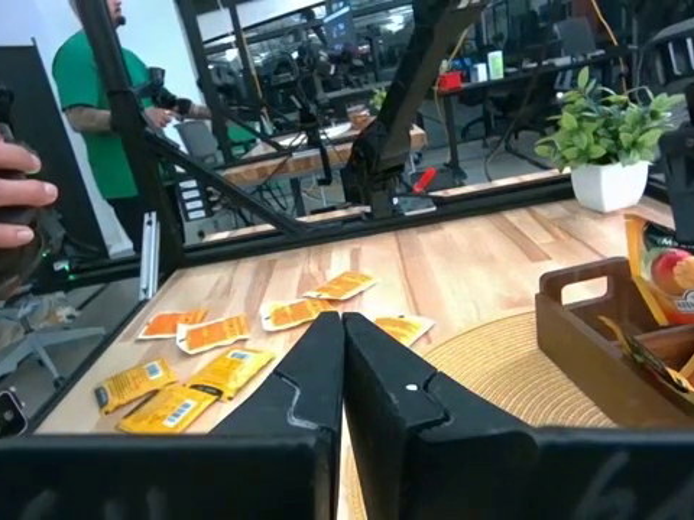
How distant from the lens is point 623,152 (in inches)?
24.04

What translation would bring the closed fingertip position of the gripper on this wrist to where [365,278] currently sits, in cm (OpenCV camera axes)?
(2.1, 0.5, 49.6)

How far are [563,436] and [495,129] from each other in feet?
14.979

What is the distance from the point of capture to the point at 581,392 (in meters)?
0.350

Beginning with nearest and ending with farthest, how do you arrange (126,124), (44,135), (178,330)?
(178,330), (126,124), (44,135)

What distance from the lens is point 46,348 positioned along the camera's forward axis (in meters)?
2.503

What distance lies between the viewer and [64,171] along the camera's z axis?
10.520 ft

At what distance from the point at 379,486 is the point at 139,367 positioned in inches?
18.63

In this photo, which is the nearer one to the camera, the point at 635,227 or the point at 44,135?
the point at 635,227

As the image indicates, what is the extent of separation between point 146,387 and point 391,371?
0.436 metres

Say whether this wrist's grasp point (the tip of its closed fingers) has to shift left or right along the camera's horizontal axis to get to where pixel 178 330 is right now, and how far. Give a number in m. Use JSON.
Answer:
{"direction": "left", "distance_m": 0.206}

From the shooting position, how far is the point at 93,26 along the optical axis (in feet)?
2.102

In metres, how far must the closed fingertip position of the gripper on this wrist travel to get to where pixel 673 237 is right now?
0.244

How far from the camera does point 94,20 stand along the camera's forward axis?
0.639m

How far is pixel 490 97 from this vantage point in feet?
13.726

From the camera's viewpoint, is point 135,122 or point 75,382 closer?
point 75,382

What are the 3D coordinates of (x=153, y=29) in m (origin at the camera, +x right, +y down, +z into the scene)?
(-1.327, -1.586, 3.082)

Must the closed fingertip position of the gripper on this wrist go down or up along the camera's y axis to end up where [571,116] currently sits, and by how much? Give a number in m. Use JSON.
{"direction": "up", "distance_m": 0.201}

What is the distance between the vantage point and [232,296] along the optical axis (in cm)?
63.6

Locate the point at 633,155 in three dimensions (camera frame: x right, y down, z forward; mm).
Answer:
(350, -129, 606)

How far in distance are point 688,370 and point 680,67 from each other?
17.4 cm

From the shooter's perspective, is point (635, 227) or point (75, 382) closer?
point (635, 227)

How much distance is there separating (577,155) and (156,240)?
628mm

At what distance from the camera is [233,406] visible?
1.328ft

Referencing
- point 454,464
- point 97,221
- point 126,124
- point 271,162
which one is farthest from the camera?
point 97,221

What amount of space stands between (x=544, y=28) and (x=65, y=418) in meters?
4.322

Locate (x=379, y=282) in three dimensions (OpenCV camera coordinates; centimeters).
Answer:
(3.8, 2.7, 58.9)
